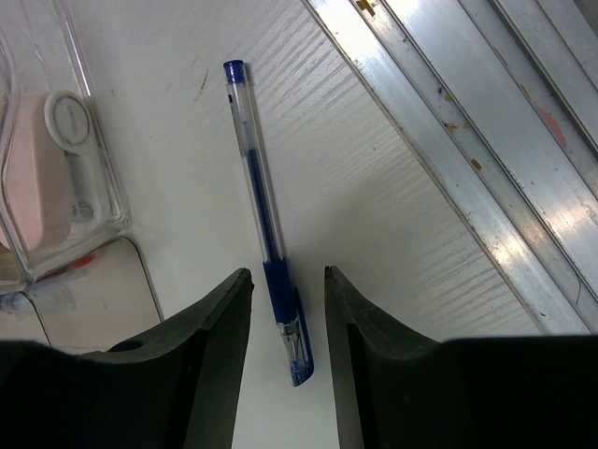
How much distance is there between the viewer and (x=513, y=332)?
15.5 cm

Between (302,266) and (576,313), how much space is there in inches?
4.54

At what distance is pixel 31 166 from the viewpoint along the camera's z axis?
0.142 metres

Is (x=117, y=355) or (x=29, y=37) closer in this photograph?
(x=117, y=355)

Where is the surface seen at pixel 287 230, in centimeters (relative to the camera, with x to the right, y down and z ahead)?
(-0.6, 0.1, 16.7)

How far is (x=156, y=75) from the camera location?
15.9cm

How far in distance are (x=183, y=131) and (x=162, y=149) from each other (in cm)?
1.4

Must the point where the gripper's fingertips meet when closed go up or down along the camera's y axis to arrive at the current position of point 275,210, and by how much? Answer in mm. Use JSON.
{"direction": "up", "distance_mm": 27}

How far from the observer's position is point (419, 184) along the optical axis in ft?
0.479

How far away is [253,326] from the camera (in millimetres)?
188

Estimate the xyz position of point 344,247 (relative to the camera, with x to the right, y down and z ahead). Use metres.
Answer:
(0.019, 0.009, 0.162)

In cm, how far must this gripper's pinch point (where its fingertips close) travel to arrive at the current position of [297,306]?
3.0

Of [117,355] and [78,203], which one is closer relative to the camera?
[117,355]

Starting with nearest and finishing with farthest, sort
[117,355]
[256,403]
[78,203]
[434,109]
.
[117,355]
[434,109]
[78,203]
[256,403]

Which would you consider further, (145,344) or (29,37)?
(29,37)

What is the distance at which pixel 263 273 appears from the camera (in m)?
0.176

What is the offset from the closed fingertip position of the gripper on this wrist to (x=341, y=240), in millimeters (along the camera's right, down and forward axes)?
(23, -13, 12)

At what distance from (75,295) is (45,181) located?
89 mm

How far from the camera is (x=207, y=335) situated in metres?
0.081

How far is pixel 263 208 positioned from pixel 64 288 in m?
0.135

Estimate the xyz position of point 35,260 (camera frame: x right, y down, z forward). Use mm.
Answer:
(-102, 13, 139)

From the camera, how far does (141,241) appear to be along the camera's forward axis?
188mm

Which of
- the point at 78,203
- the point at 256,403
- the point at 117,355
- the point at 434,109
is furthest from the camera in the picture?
the point at 256,403

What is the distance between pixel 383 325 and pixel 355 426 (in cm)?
2.5

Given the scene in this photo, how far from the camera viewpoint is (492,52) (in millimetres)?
132

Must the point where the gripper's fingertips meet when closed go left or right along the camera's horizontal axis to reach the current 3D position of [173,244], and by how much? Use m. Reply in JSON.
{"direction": "left", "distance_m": 0.058}

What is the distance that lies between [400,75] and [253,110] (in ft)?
0.197
